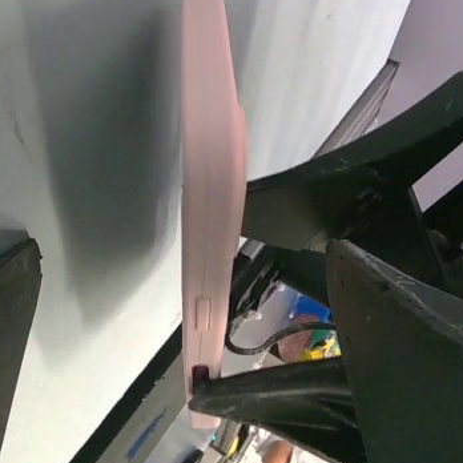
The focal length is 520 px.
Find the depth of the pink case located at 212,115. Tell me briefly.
Somewhere near 0.106 meters.
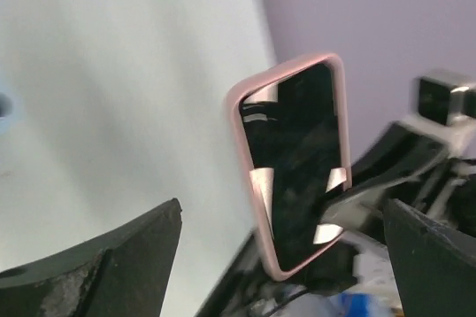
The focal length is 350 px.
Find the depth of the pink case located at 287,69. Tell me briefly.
Somewhere near 0.184 meters.
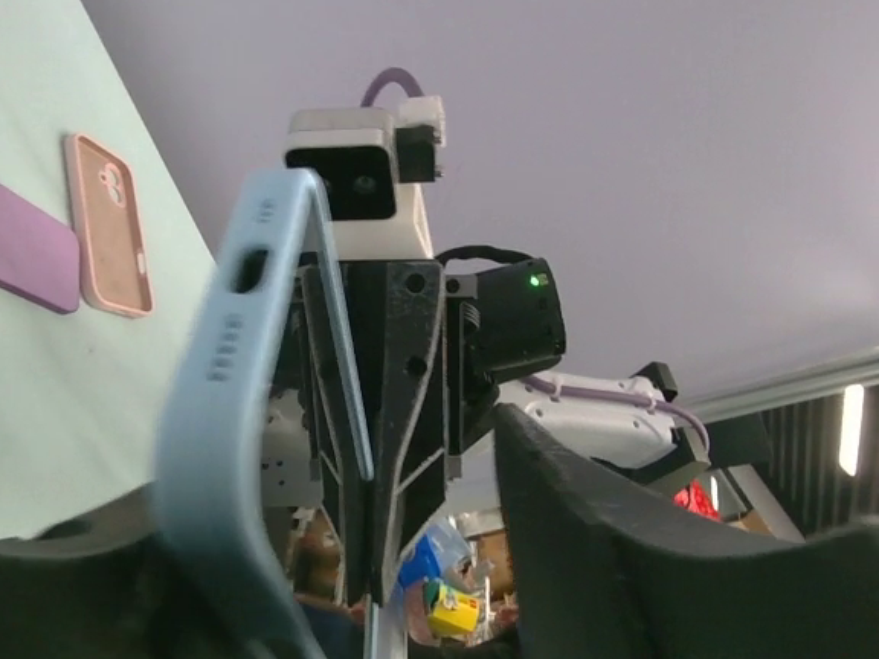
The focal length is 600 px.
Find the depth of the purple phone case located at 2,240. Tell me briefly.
Somewhere near 0.379 meters.
